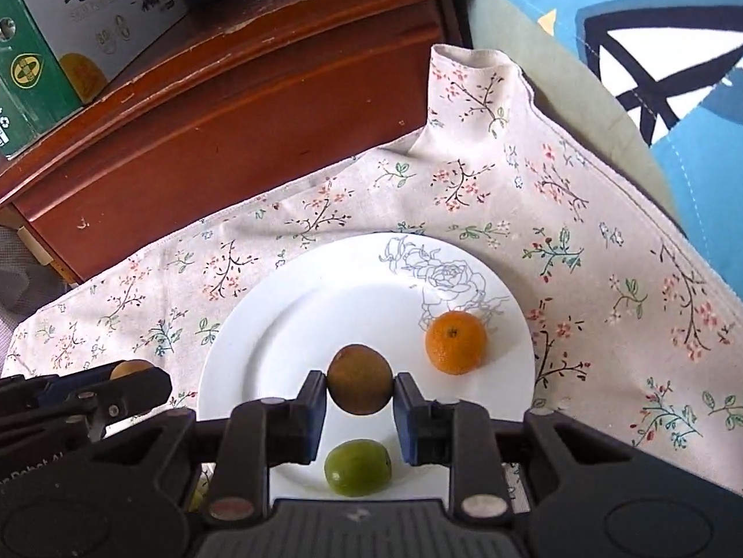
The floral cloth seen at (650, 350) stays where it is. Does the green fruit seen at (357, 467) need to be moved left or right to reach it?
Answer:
right
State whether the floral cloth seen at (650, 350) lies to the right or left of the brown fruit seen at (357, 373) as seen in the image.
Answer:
right
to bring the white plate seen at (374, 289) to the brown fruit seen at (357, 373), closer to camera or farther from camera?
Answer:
closer
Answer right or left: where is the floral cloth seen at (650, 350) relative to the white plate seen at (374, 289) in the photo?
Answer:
right
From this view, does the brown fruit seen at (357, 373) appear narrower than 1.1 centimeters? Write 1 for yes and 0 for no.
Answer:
0
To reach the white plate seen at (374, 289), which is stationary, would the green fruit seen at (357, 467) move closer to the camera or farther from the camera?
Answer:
farther
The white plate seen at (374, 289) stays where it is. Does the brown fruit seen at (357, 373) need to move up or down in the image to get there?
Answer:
up
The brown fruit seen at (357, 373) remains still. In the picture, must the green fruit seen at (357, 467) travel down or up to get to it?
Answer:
up
